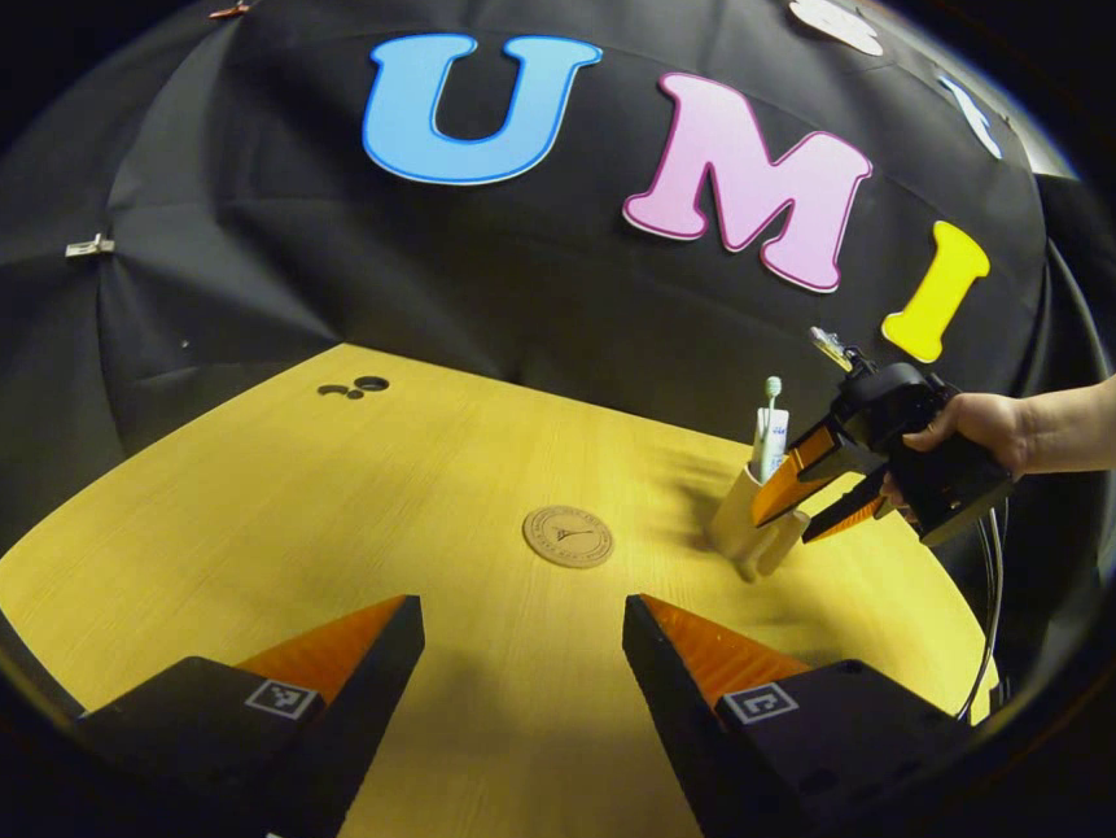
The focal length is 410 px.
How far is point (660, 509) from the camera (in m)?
0.447
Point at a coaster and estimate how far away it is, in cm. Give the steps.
Position in the image: (568, 536)
Edges: (521, 525), (612, 548)
Size in pixels = √((612 − 521)² + (548 − 525)²) = 94 px
Real size ≈ 9.0 cm
Distance from the camera = focal length × real size / size in pixels = 410 × 9.0 / 94 = 39.3 cm
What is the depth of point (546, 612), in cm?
28.5
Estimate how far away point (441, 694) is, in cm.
20.2
